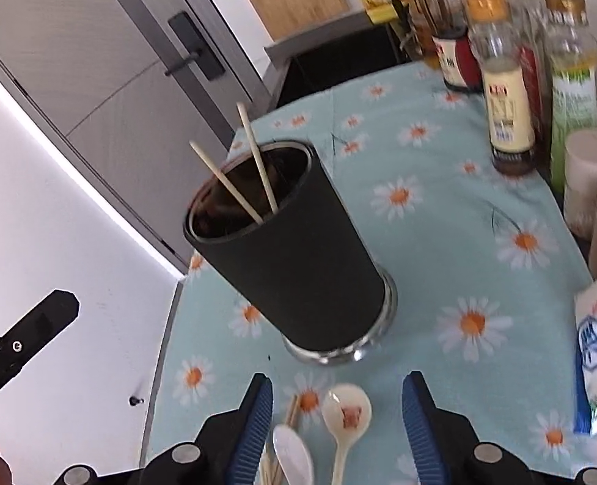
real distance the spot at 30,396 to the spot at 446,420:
151.5 centimeters
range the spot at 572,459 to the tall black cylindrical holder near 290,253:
24.0 centimeters
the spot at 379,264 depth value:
36.7 centimeters
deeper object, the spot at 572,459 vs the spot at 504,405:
the spot at 504,405
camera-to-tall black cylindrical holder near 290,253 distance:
23.4 centimeters
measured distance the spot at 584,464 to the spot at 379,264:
26.2 centimeters
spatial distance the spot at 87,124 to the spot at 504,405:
162.1 centimeters
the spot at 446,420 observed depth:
8.4 centimeters
